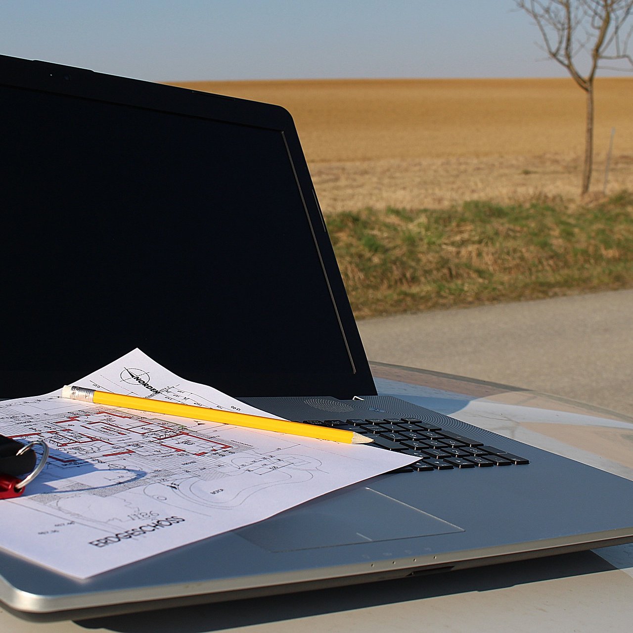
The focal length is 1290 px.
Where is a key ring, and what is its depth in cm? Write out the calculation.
Pixel: (37, 467)
Opposite edges: (21, 489), (42, 440)
Size in pixels = √((42 − 21)² + (489 − 440)²) = 53 px
Physical size ≈ 2.5 cm
Depth = focal length × physical size ÷ size in pixels = 1290 × 2.5 ÷ 53 = 60.8 cm
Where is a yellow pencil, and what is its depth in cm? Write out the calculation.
Pixel: (213, 415)
Opposite edges: (61, 390), (370, 440)
Size in pixels = √((370 − 61)² + (440 − 390)²) = 313 px
Physical size ≈ 17.9 cm
Depth = focal length × physical size ÷ size in pixels = 1290 × 17.9 ÷ 313 = 73.8 cm
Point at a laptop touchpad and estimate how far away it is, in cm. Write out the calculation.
Pixel: (345, 522)
Opposite edges: (237, 531), (461, 528)
Size in pixels = √((461 − 237)² + (531 − 528)²) = 224 px
Physical size ≈ 10.5 cm
Depth = focal length × physical size ÷ size in pixels = 1290 × 10.5 ÷ 224 = 60.5 cm
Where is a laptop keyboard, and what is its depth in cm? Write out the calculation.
Pixel: (425, 444)
Opposite edges: (305, 420), (526, 463)
Size in pixels = √((526 − 305)² + (463 − 420)²) = 225 px
Physical size ≈ 12.8 cm
Depth = focal length × physical size ÷ size in pixels = 1290 × 12.8 ÷ 225 = 73.4 cm
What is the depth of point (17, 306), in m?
0.850
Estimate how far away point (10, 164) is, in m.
0.878
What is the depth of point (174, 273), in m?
0.909
